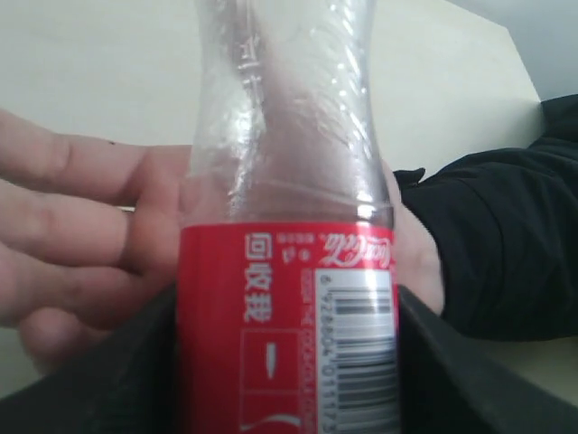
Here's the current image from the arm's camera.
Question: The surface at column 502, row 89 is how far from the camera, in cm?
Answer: 53.9cm

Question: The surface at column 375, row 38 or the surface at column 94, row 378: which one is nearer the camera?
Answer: the surface at column 94, row 378

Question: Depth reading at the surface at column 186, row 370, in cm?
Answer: 8.6cm

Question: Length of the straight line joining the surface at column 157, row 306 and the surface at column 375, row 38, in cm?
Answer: 39.8cm

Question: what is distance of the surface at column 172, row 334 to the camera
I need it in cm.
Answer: 9.7cm

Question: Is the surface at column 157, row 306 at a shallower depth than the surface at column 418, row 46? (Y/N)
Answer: Y

